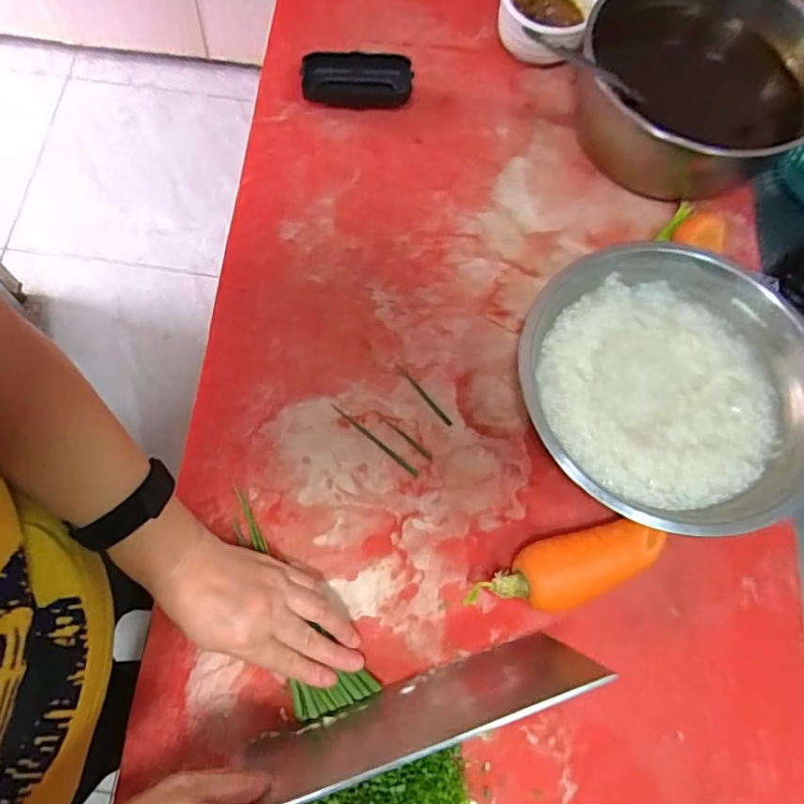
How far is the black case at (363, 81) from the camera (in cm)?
55.8
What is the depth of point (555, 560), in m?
0.40
